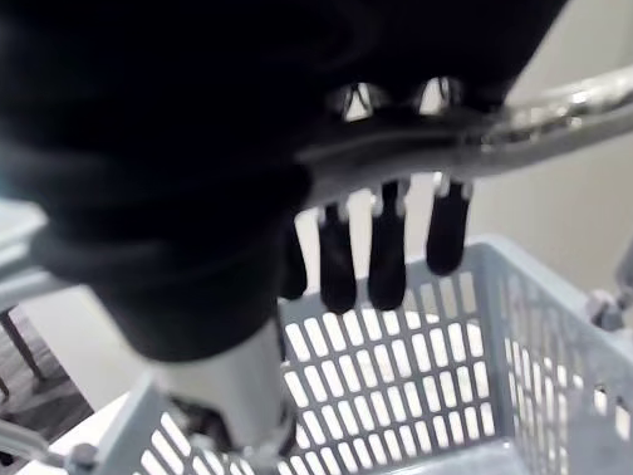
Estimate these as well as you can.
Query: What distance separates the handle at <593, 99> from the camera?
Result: 0.071 m
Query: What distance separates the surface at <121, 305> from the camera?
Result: 0.066 m
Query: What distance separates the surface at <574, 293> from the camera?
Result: 0.189 m
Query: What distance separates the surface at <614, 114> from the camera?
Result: 0.071 m
